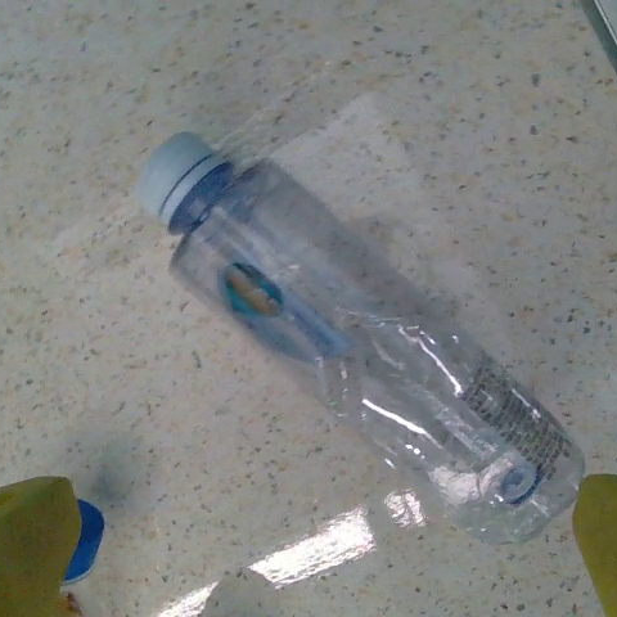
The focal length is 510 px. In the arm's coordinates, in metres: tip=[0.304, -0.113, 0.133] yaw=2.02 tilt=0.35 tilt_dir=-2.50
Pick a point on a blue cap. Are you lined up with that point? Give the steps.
Blue cap: at (85, 555)
Where the gripper would land: (338, 389)
Gap right in the image ≈ -0.102 m
Gap up in the image ≈ -0.073 m
Image right, in the arm's axes = (cos(yaw), sin(yaw)) = (cos(2.02), sin(2.02)) = (-0.434, 0.901)
Image up, in the arm's axes = (-sin(yaw), cos(yaw)) = (-0.901, -0.434)
Move = gap right × image right + gap up × image up = -0.102 × (-0.434, 0.901) + (-0.073) × (-0.901, -0.434) = (0.110, -0.060) m
Goal = tip + move = (0.304, -0.113) + (0.110, -0.060) = (0.414, -0.173) m
Length of the move = √(0.110² + (-0.060)²) = 0.125 m
Lined up (within 0.02 m)? 0.125 ≥ 0.02, so no
